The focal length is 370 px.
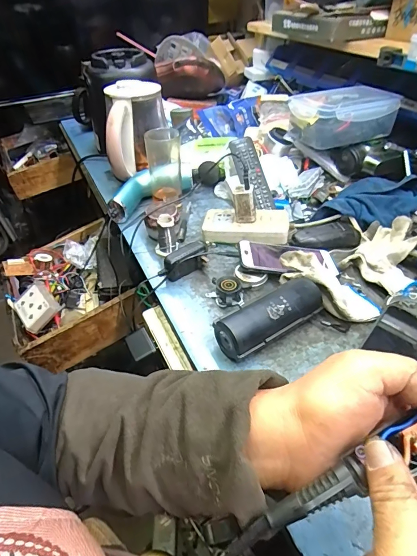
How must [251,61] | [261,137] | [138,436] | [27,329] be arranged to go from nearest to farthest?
[138,436] < [27,329] < [261,137] < [251,61]

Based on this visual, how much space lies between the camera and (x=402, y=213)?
65.2 cm

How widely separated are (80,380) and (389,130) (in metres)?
0.772

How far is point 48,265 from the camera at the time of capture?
0.874 metres

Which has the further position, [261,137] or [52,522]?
[261,137]

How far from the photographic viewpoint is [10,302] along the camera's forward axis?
0.751 meters

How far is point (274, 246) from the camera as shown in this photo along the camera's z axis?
0.645 meters

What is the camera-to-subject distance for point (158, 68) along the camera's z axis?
1.113m

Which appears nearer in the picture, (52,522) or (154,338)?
(52,522)

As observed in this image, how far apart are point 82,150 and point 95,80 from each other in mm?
324

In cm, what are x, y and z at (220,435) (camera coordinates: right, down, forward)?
(0.8, 10.2, 24.2)

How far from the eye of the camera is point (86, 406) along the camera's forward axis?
0.306 metres

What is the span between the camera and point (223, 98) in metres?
1.230

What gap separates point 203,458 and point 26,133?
5.172 feet

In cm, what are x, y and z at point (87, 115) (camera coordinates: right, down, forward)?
(-38.4, -51.6, 115.4)

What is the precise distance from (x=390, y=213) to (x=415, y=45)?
0.279m

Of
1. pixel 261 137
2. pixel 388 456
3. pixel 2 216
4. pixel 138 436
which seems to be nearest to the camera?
pixel 388 456

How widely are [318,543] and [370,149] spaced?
2.264ft

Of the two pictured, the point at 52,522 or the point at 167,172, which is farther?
the point at 167,172

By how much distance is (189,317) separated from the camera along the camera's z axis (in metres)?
0.530

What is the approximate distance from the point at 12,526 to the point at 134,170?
744 mm

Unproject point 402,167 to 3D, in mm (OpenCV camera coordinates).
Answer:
(400, -228, 765)

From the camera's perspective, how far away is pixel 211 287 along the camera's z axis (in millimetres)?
581
